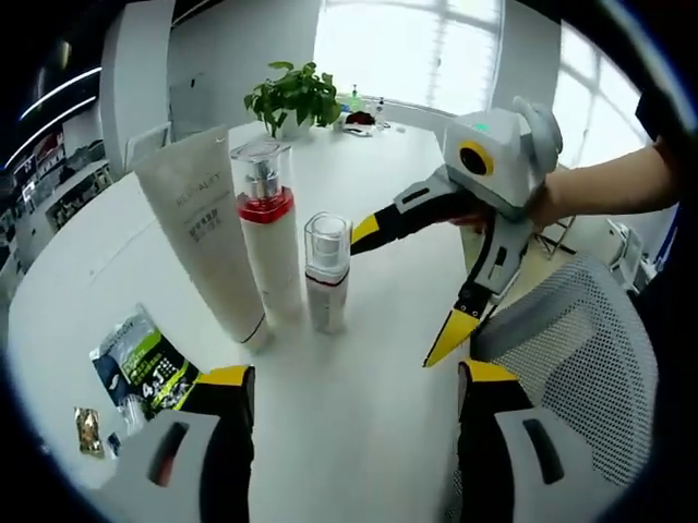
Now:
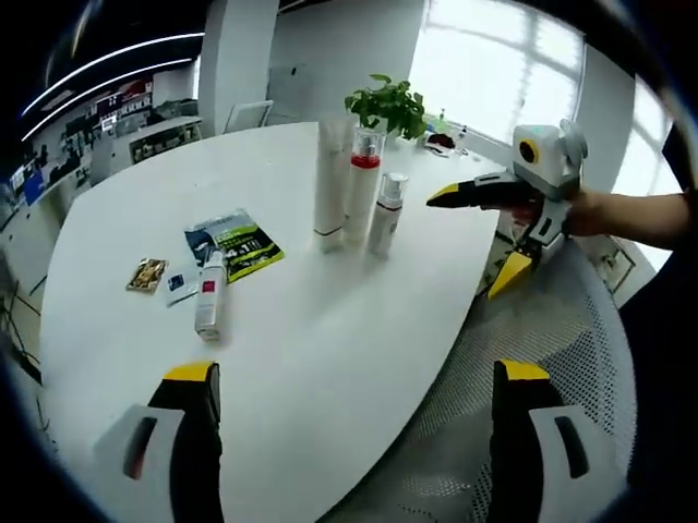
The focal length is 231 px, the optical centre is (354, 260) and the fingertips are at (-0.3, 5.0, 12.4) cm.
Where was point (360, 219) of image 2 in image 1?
[287, 289]
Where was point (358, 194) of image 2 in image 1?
[270, 261]
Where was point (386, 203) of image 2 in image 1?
[321, 276]
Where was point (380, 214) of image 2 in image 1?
[316, 290]
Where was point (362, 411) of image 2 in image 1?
out of view
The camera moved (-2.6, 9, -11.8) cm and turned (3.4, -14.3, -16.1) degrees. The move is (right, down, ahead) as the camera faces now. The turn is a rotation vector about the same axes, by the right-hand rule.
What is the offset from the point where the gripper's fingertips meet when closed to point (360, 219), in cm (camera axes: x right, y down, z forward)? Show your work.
In image 1: (287, 289)
Lens distortion: small
Corrected for the turn = (287, 289) rotated by (-3.4, 14.3, 16.1) degrees = (338, 290)
Shift in y = 290 - 219 = 71 px
Pixels from centre = 290 - 260 = 30 px
Depth = (focal length * move down - pixels from centre * move ahead) / shift = (231 * 9 - 30 * (-11.8)) / 71 = (2079 - (-354)) / 71 = 2433 / 71 = 34.3 cm
Right of the camera ≈ 1.0 cm
Down from the camera ≈ -6.2 cm
From the fingertips = (right, down, depth) - fingertips = (1.0, -6.2, 34.3) - (-0.3, 5.0, 12.4) = (1.3, -11.2, 21.9) cm
Would closing now pinch that exact spot? no
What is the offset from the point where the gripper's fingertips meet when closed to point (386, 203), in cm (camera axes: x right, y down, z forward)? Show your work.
In image 1: (321, 276)
Lens distortion: small
Corrected for the turn = (321, 276) rotated by (-3.4, 14.3, 16.1) degrees = (373, 288)
Shift in y = 288 - 203 = 85 px
Pixels from centre = 288 - 260 = 28 px
Depth = (focal length * move down - pixels from centre * move ahead) / shift = (231 * 9 - 28 * (-11.8)) / 85 = (2079 - (-330.4)) / 85 = 2409.4 / 85 = 28.3 cm
Right of the camera ≈ 4.1 cm
Down from the camera ≈ -7.3 cm
From the fingertips = (right, down, depth) - fingertips = (4.1, -7.3, 28.3) - (-0.3, 5.0, 12.4) = (4.4, -12.3, 15.9) cm
Would closing now pinch that exact spot? no
